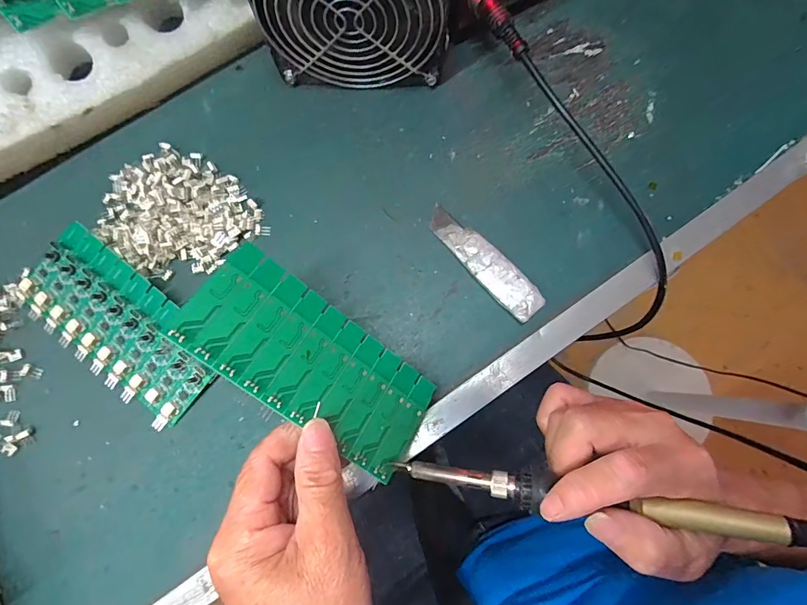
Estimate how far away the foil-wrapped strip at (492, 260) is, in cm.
28.8
